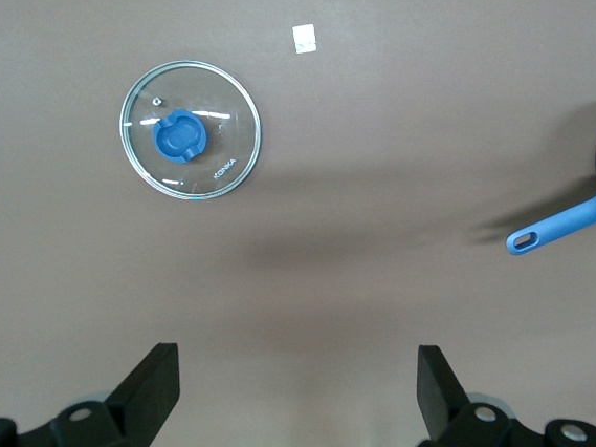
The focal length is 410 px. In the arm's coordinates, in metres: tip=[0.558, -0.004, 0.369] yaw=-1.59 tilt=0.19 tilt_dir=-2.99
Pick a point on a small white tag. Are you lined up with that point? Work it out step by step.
Small white tag: pixel (303, 33)
Going straight down, the gripper lands at: (307, 168)
Offset right in the image ≈ 0.000 m
Offset up in the image ≈ 0.163 m
Image right, in the arm's axes = (cos(yaw), sin(yaw)) = (cos(-1.59), sin(-1.59)) = (-0.019, -1.000)
Image up, in the arm's axes = (-sin(yaw), cos(yaw)) = (1.000, -0.019)
Move = offset right * image right + offset up * image up = 0.000 * (-0.019, -1.000) + 0.163 * (1.000, -0.019) = (0.163, -0.003) m
New position = tip + move = (0.558, -0.004) + (0.163, -0.003) = (0.721, -0.007) m
Distance to move = sqrt(0.163^2 + (-0.003)^2) = 0.163 m
Lined up (within 0.02 m)? 0.163 >= 0.02, so no
